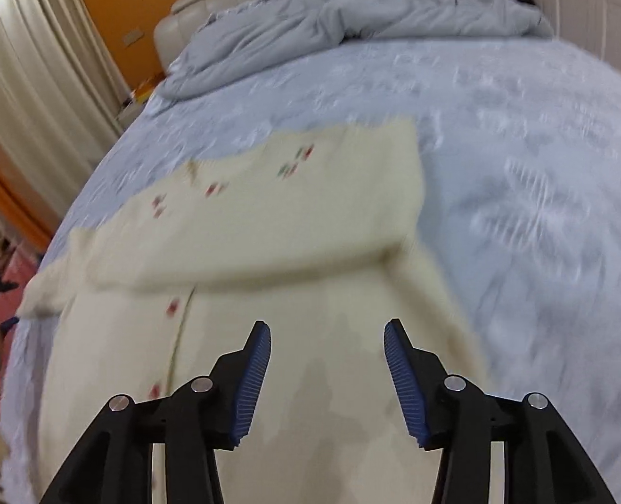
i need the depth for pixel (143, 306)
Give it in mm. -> Depth: 276 mm.
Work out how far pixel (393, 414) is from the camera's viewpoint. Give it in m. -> Depth: 0.156 m.
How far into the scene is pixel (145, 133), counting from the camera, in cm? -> Somewhere near 73.2 cm.
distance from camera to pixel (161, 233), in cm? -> Estimated at 35.4 cm.
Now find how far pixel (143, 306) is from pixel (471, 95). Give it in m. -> Roughly 0.535 m.
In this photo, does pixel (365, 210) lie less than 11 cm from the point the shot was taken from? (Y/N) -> N
